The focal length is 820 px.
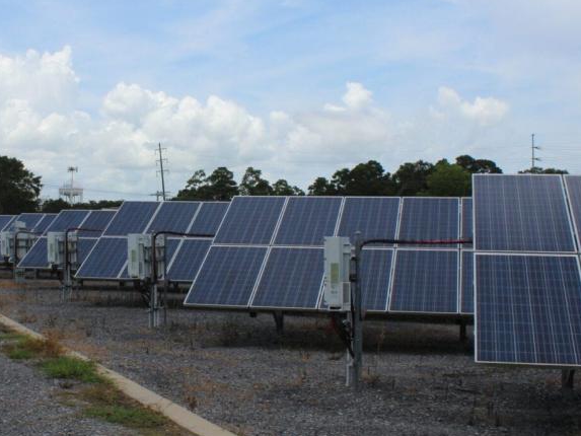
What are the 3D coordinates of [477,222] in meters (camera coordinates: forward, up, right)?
(10.04, -0.06, 2.29)

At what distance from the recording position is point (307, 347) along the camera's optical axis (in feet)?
49.5

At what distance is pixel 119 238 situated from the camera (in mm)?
25054

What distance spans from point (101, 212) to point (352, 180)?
48.7 metres

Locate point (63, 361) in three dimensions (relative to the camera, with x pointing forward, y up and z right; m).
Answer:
(12.48, -2.14, -3.38)

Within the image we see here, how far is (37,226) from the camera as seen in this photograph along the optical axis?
142 ft

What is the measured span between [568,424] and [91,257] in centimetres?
1794

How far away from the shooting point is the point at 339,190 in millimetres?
78534

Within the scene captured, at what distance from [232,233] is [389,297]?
12.8 ft

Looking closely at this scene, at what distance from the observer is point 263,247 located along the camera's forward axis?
52.6 ft

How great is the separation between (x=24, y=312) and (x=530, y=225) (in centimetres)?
1497

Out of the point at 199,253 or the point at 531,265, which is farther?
the point at 199,253

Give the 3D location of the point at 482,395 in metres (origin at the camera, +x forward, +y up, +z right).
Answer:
(10.56, -2.28, 2.46)

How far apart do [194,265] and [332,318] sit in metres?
10.9

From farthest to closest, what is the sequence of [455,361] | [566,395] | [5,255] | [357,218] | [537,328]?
[5,255]
[357,218]
[455,361]
[566,395]
[537,328]

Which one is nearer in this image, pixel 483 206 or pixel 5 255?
pixel 483 206

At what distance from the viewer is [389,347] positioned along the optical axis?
50.3ft

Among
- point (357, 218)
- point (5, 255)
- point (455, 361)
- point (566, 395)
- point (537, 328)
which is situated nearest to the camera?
point (537, 328)

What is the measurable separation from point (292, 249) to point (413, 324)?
4906 millimetres

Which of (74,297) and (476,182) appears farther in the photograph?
(74,297)

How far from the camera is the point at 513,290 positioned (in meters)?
8.95

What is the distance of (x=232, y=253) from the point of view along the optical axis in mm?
16046

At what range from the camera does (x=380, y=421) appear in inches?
358
